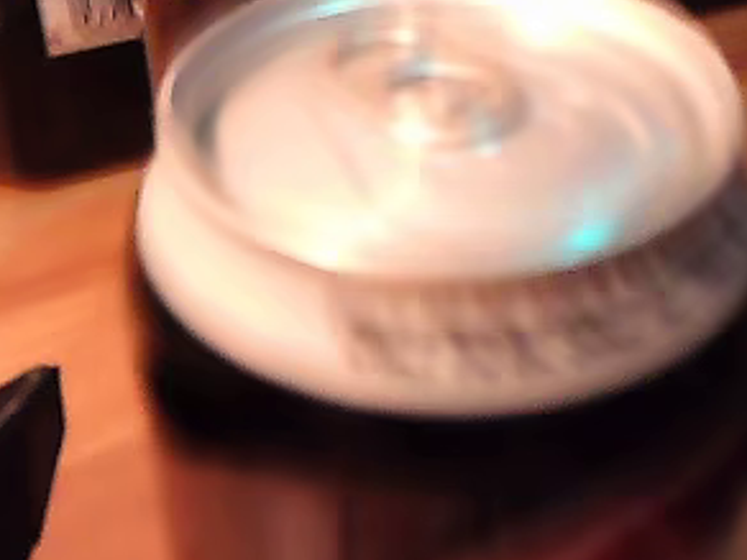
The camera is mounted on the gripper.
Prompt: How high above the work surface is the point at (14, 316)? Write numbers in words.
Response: zero millimetres

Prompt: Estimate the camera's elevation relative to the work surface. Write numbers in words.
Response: one hundred sixty-nine millimetres

